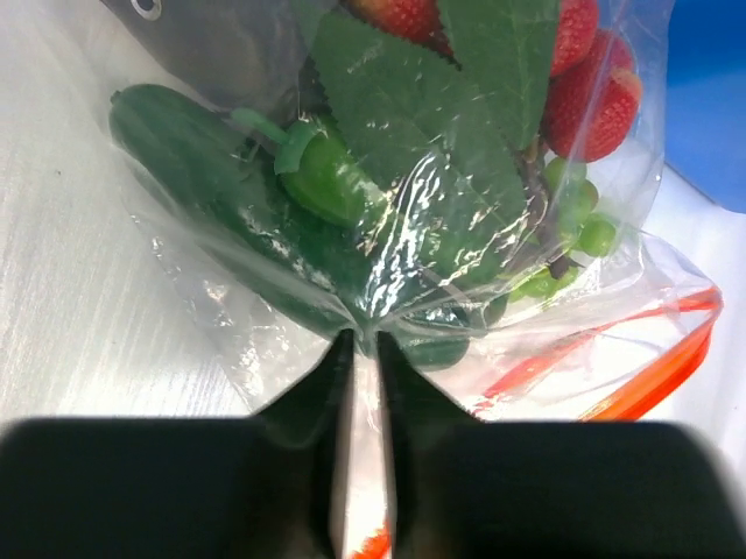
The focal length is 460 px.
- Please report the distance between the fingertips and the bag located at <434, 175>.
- 57 millimetres
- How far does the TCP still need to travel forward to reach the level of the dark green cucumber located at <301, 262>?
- 15 millimetres
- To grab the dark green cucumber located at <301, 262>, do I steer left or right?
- Left
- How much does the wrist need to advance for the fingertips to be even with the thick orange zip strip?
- 19 millimetres
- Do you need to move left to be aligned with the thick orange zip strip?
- No
